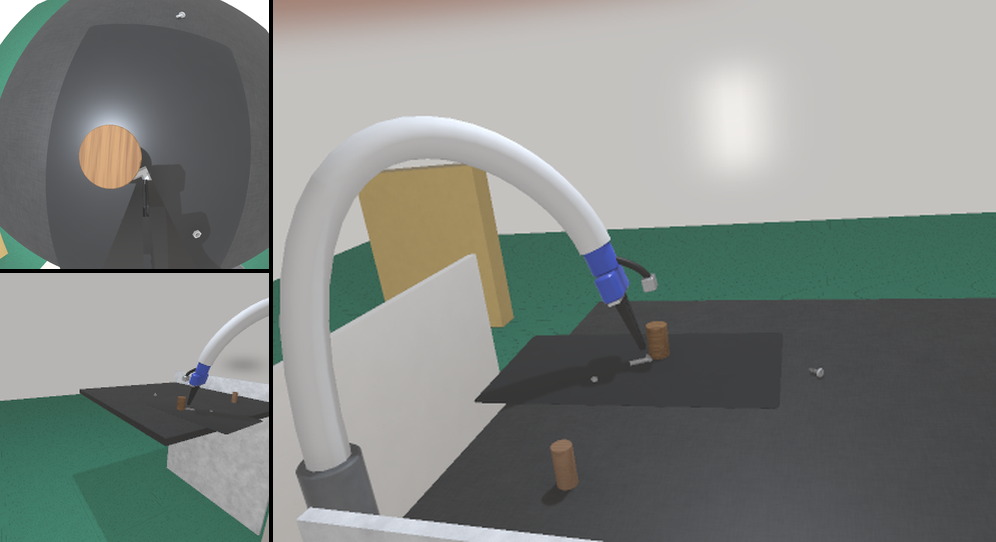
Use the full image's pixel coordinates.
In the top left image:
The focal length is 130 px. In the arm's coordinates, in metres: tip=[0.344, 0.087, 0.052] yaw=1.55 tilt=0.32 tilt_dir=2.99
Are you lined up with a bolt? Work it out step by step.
Bolt: pixel (181, 15)
Spot straight below the gripper: (143, 179)
Error right in the image ≈ 0.081 m
Error up in the image ≈ 0.296 m
Image right, in the arm's axes = (cos(yaw), sin(yaw)) = (cos(1.55), sin(1.55)) = (0.021, 1.000)
Image up, in the arm's axes = (-sin(yaw), cos(yaw)) = (-1.000, 0.021)
Move = error right · image right + error up · image up = 0.081 · (0.021, 1.000) + 0.296 · (-1.000, 0.021) = (-0.294, 0.087) m
Goal = tip + move = (0.344, 0.087) + (-0.294, 0.087) = (0.050, 0.174) m
Distance to move = √((-0.294)² + 0.087²) = 0.307 m
Lined up (within 0.02 m)? 0.307 ≥ 0.02, so no
